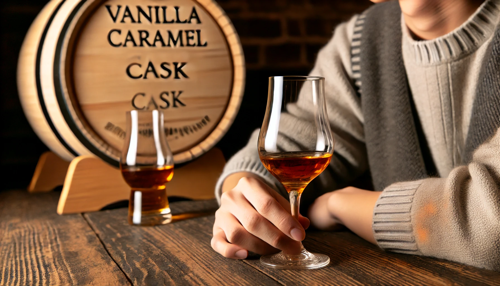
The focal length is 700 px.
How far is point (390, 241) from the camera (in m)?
0.629
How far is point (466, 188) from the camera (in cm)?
60.4
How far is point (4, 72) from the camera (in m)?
1.123
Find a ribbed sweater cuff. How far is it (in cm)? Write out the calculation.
Location: (395, 218)
Edges: (393, 250), (399, 182)
Size in the image = √((399 - 393)² + (250 - 182)²) = 68 px
Actual size ≈ 6.2 cm
Depth = focal length × actual size / size in the image = 700 × 6.2 / 68 = 63.8 cm
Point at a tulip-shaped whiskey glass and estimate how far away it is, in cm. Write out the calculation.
Location: (297, 152)
Edges: (295, 268), (297, 76)
Size in the image = √((297 - 295)² + (268 - 76)²) = 192 px
Actual size ≈ 16.6 cm
Depth = focal length × actual size / size in the image = 700 × 16.6 / 192 = 60.5 cm
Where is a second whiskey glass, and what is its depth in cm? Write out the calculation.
Location: (147, 167)
Edges: (144, 111), (150, 224)
Size in the image = √((150 - 144)² + (224 - 111)²) = 113 px
Actual size ≈ 12.9 cm
Depth = focal length × actual size / size in the image = 700 × 12.9 / 113 = 79.9 cm
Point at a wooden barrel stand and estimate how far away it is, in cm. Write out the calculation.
Location: (110, 182)
Edges: (29, 184), (221, 172)
Size in the image = √((221 - 29)² + (184 - 172)²) = 192 px
Actual size ≈ 25.1 cm
Depth = focal length × actual size / size in the image = 700 × 25.1 / 192 = 91.5 cm
